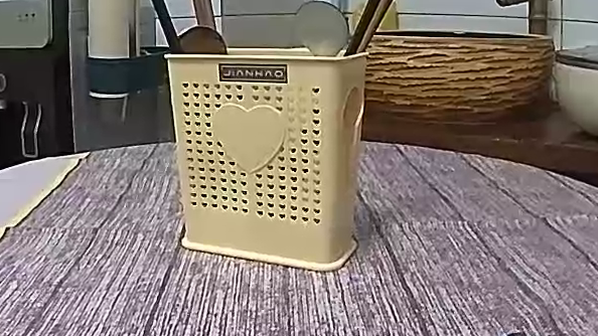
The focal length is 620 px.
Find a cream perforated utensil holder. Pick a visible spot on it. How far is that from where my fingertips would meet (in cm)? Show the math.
Where the fingertips would meet: at (242, 335), depth ≈ 12.9 cm
Cream perforated utensil holder: at (266, 126), depth ≈ 43.6 cm
Ahead = object depth - fingertip depth = 43.6 - 12.9 = 30.7 cm
Right of the fingertips ≈ 1.9 cm
Down from the fingertips ≈ -6.4 cm
Total distance = √(ahead² + right² + down²) = √(30.7² + 1.9² + (-6.4)²) = 31.4 cm
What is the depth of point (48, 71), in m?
1.02
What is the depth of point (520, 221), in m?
0.52
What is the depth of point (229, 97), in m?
0.44
